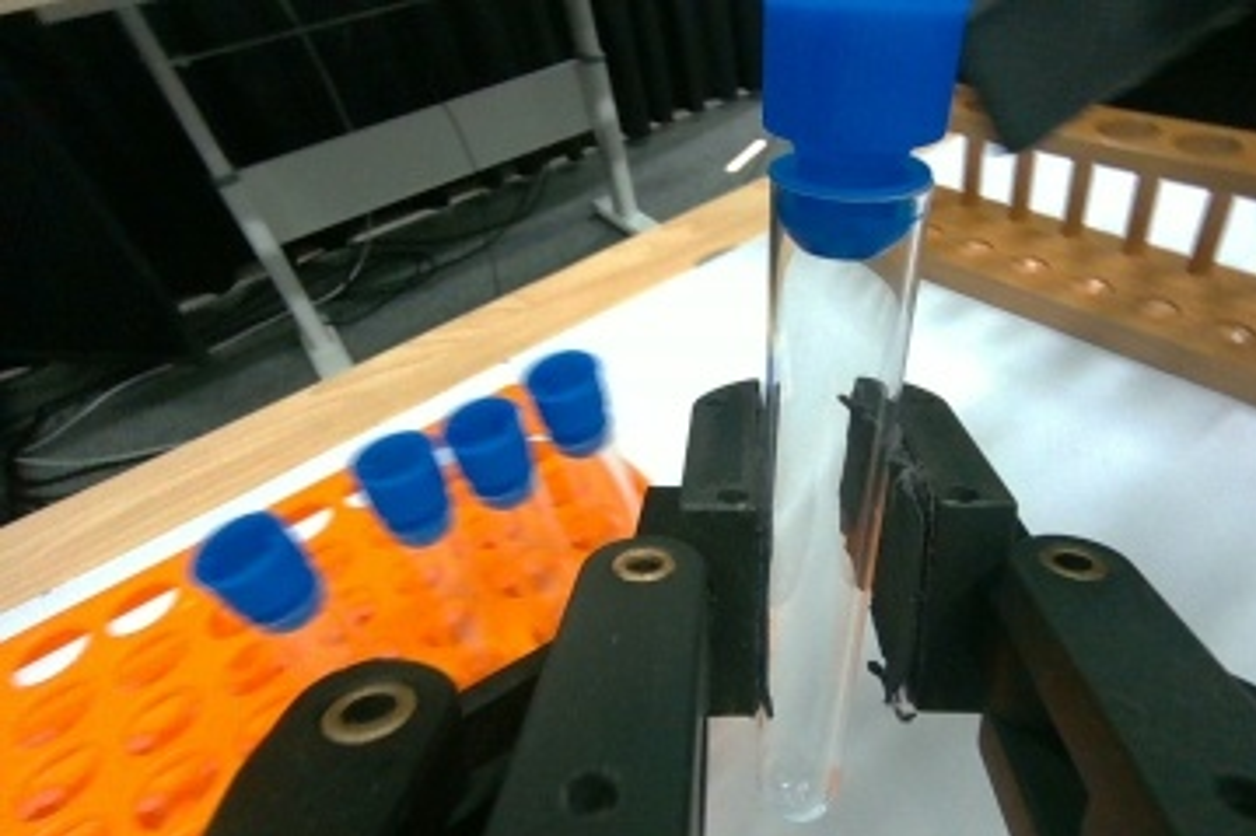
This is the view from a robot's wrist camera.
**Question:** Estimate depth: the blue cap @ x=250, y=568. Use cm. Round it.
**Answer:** 13

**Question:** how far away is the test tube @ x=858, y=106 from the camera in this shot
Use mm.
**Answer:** 58

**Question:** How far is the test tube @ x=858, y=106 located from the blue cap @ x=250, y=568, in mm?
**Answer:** 132

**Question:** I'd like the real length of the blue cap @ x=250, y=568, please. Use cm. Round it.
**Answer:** 2

